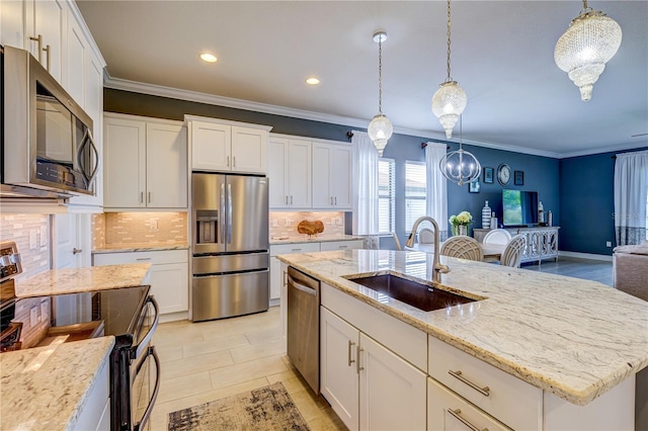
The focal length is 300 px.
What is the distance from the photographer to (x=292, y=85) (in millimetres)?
3625

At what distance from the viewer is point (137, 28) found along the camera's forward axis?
250 centimetres

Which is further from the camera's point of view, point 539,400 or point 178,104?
point 178,104

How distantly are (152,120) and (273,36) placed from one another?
185 cm

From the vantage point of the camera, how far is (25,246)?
1812 mm

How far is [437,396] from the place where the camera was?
1036 millimetres

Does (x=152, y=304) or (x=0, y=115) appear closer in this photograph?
(x=0, y=115)

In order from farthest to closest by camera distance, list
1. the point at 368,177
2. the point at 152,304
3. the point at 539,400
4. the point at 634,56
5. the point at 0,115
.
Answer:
the point at 368,177 > the point at 634,56 > the point at 152,304 > the point at 0,115 > the point at 539,400

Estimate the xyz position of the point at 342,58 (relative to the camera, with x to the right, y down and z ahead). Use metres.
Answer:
(0.19, -1.58, 2.98)

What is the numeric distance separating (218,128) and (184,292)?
79.3 inches

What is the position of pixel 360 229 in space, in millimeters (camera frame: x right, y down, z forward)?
(615, 227, 4922)

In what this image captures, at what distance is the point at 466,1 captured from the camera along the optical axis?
7.09 ft

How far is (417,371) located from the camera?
1.13m

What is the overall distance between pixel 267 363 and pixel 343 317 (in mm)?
1293

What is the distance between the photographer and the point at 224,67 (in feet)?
10.4

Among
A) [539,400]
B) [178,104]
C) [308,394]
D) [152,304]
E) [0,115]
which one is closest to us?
[539,400]

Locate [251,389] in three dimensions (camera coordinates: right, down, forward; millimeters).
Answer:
(-540, 1295, 2207)

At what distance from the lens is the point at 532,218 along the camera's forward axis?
23.7 ft

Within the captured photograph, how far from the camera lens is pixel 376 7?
2225mm

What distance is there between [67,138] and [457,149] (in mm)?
6421

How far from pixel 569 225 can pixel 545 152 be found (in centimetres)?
212

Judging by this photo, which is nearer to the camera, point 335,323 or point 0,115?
point 0,115

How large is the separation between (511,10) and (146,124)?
3742 mm
